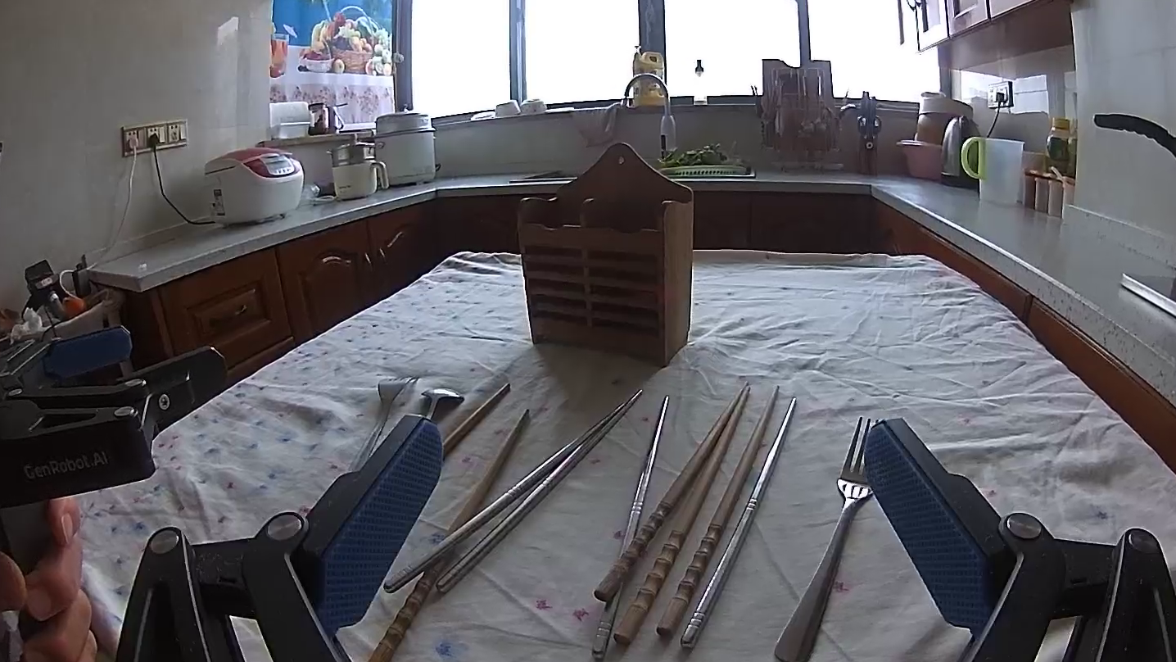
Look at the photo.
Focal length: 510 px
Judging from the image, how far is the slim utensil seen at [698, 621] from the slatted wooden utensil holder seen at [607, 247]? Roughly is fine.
30 cm

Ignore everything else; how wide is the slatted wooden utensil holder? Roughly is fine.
16 cm

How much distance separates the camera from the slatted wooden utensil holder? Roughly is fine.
42 cm

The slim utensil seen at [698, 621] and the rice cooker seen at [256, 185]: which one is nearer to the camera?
the slim utensil

